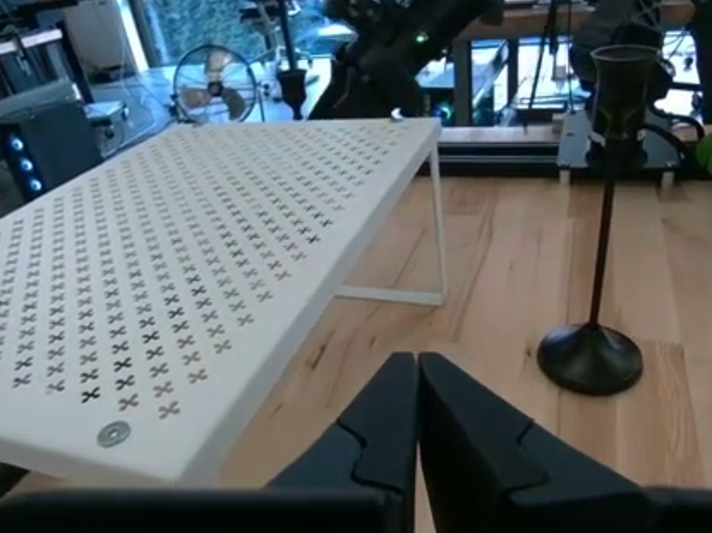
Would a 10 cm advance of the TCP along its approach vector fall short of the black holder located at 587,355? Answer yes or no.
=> Yes
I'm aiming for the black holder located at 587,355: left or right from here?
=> right
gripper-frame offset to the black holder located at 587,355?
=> 14.2 cm to the right / 12.2 cm down / 24.8 cm forward
